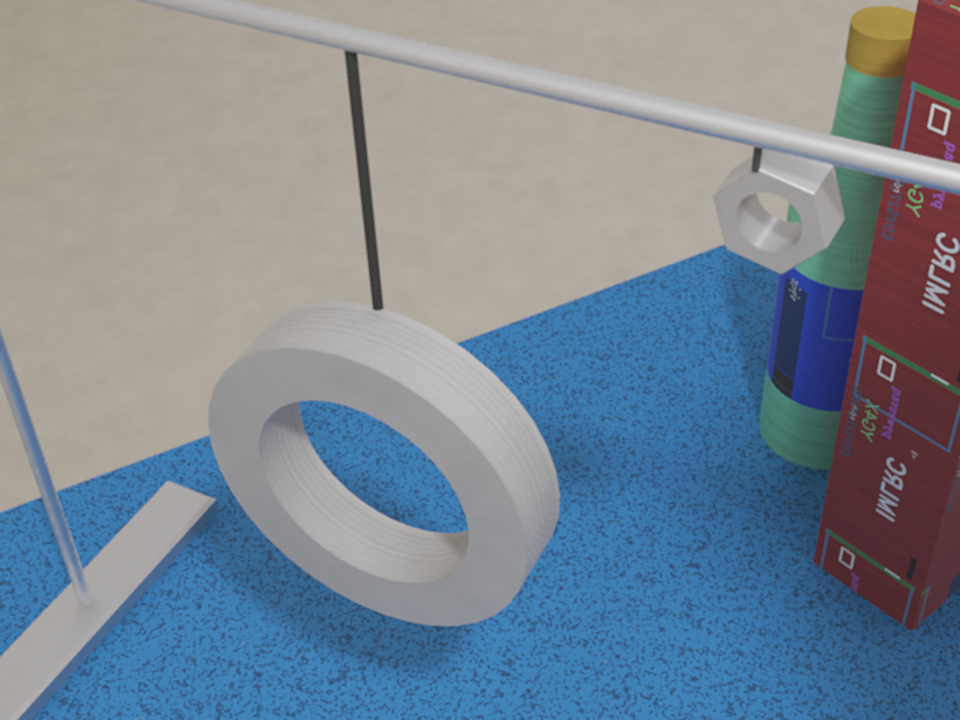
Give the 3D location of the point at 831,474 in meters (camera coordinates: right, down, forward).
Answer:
(0.155, 0.051, 0.609)

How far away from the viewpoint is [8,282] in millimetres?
2280

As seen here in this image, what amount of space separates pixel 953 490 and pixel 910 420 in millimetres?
35

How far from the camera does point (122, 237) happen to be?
2366 millimetres

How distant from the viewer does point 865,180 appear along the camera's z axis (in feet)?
1.951

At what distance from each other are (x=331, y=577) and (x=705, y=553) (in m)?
0.245

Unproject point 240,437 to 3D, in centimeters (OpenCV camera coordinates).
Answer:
(-7.7, 2.5, 44.4)

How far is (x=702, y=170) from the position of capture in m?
2.459

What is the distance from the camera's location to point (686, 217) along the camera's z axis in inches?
92.59

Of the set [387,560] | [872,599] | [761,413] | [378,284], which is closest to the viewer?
[378,284]

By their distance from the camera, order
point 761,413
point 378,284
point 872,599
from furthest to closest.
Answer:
point 761,413 > point 872,599 > point 378,284

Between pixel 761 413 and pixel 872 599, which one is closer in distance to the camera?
pixel 872 599

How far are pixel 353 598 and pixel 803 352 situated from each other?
0.282m

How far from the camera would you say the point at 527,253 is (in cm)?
229.0

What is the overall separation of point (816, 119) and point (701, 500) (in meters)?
2.030

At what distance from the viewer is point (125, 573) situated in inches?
25.36

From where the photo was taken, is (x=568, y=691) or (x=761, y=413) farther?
(x=761, y=413)

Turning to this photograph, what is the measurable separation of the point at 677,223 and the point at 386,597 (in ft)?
6.358

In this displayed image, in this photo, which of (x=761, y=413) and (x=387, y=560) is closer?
(x=387, y=560)

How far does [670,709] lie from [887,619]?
0.112 meters

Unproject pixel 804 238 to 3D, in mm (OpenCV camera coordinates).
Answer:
(76, -29, 324)

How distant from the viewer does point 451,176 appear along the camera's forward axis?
97.36 inches

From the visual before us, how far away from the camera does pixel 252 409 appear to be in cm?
43.1
